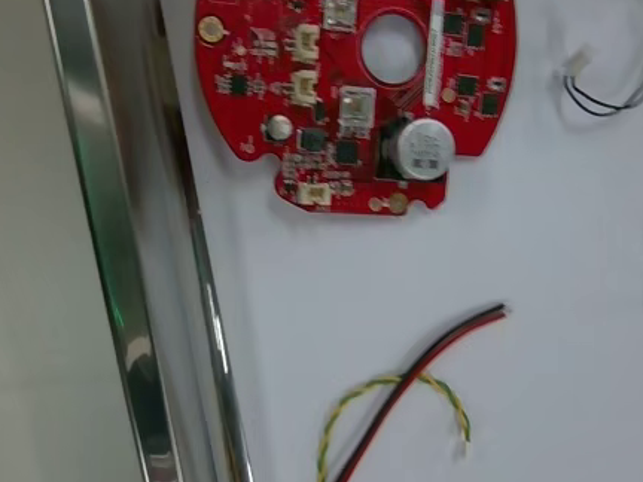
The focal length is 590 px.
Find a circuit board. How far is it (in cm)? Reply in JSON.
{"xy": [282, 23], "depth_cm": 15.4}
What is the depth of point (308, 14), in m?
0.155
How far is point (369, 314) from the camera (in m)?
0.187
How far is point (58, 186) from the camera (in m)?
0.175
